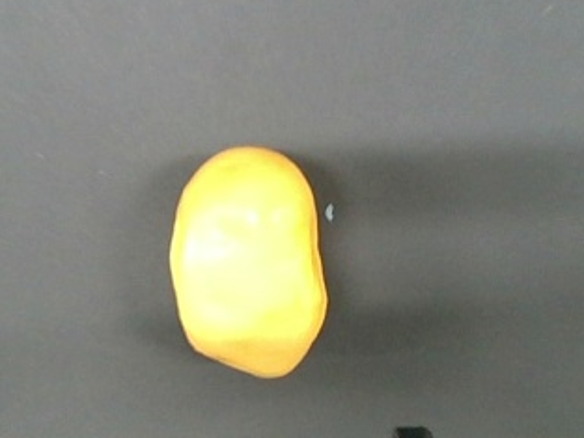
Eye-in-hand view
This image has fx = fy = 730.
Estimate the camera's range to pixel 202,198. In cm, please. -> 26.8
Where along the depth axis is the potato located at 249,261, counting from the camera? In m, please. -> 0.267
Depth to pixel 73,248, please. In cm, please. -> 31.2
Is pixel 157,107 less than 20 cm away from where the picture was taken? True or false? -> False.
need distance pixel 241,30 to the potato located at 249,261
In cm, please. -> 9.7
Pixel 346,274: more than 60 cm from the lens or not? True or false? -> False.
